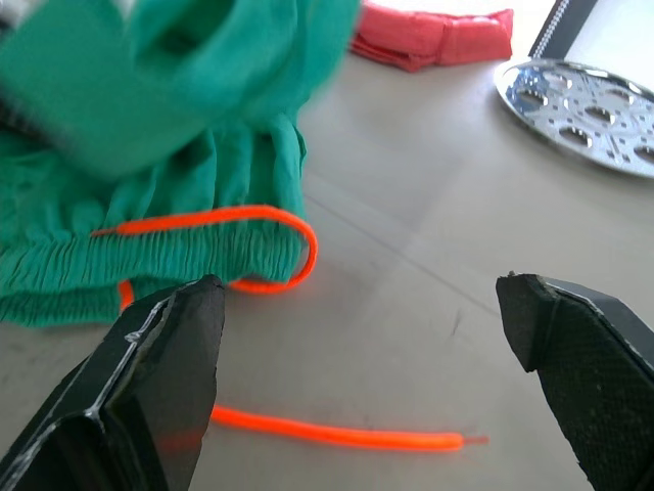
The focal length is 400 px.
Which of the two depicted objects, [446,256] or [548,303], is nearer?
[548,303]

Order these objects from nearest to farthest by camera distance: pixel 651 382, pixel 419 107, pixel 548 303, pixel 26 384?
pixel 651 382
pixel 548 303
pixel 26 384
pixel 419 107

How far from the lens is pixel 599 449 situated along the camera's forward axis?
0.223 feet

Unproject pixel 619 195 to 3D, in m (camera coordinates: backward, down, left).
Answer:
(-0.293, -0.036, -0.219)

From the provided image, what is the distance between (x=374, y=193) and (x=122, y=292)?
0.516 feet

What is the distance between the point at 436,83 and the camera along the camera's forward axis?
37.6 centimetres

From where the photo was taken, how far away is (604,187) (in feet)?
0.976

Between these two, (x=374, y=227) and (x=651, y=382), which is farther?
(x=374, y=227)

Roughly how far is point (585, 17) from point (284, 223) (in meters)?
0.543

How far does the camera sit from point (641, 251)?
0.826 feet

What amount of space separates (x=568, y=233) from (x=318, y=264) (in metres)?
0.167

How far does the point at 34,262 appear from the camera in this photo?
5.96 inches

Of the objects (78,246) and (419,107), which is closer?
(78,246)

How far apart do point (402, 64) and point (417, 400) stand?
318mm

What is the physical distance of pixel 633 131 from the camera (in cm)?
33.7

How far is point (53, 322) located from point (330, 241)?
13.5cm

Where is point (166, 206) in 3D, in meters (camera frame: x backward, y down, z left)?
(-0.170, -0.016, 0.069)

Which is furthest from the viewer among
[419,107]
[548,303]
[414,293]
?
[419,107]

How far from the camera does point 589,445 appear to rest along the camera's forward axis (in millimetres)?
70

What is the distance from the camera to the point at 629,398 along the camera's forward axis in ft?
0.199

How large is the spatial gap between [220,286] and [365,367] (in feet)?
0.334

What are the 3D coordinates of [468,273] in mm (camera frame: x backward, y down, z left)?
(-222, 17, -79)

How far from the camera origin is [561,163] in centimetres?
31.3
